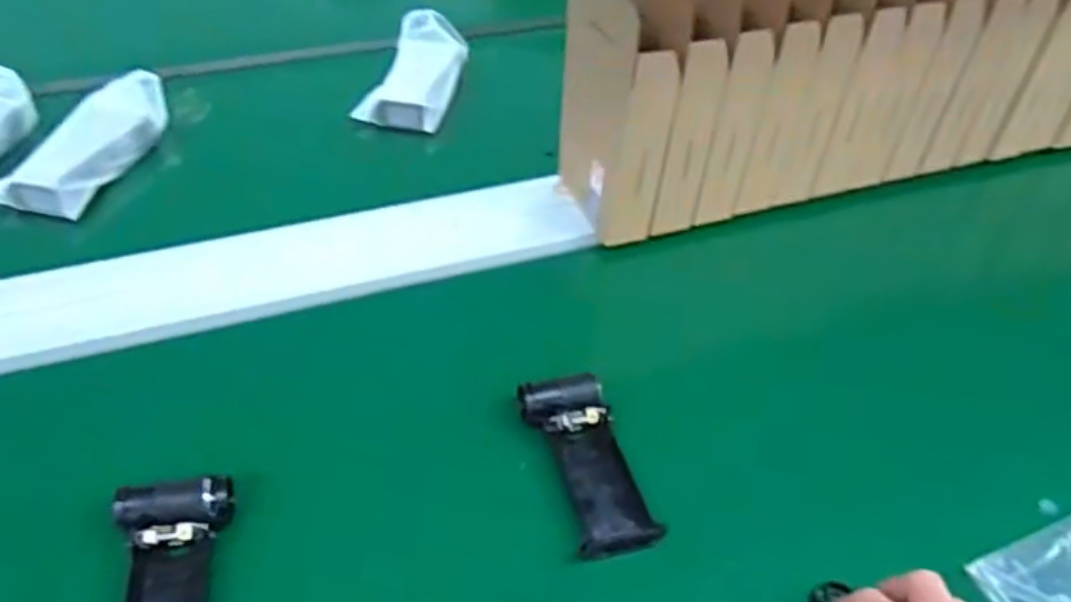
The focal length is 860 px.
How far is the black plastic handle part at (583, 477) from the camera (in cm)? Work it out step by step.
Endpoints: (552, 379), (624, 553)
Real span ≈ 13.8 cm
Apparent span = √((624 − 552)² + (553 − 379)²) = 188 px
Distance = focal length × real span / apparent span = 860 × 13.8 / 188 = 63.1 cm
